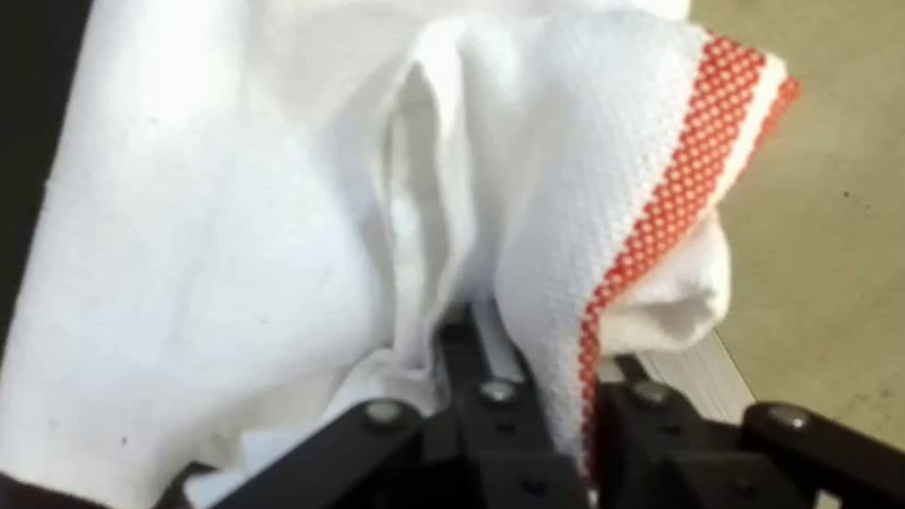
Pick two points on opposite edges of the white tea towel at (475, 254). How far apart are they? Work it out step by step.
Physical span: about 12.7 cm
Opposite edges: (59, 151), (719, 315)
Span in the image = sqrt((719 - 59)^2 + (315 - 151)^2) = 680 px
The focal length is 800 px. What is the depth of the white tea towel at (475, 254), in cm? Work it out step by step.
Depth = focal length * physical span / span in the image = 800 * 12.7 / 680 = 14.9 cm
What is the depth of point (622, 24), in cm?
12.3
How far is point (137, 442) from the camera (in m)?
0.165
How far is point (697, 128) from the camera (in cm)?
12.2
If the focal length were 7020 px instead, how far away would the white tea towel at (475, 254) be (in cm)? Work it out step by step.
Depth = focal length * physical span / span in the image = 7020 * 12.7 / 680 = 131.1 cm
